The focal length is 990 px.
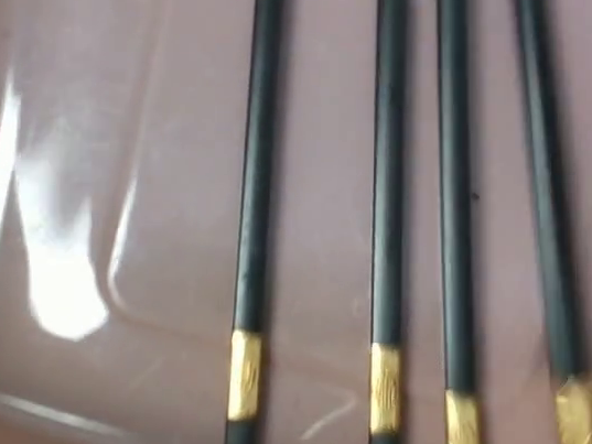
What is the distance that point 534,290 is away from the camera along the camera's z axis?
0.227 m

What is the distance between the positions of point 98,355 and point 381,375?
0.068 m

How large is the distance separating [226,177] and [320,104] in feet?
0.086

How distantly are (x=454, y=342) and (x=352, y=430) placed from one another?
0.106ft

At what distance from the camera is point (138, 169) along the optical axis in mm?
227

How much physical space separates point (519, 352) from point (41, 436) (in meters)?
0.115

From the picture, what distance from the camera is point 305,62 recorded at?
0.724 ft

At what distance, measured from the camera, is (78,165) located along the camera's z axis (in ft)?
0.747

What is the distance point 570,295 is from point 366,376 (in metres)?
0.048

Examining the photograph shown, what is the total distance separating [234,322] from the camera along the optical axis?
0.230 m

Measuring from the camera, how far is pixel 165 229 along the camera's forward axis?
0.229 metres

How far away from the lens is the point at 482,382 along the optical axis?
231 millimetres

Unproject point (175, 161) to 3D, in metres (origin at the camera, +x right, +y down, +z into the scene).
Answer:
(-0.027, -0.014, 0.227)

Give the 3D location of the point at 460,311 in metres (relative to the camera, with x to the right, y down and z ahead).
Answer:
(0.036, 0.020, 0.226)

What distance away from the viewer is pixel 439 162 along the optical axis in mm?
223

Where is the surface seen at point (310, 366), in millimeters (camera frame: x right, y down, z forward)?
(3, 34, 234)

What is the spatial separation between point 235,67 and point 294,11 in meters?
0.017

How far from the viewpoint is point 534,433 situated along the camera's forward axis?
23.3cm
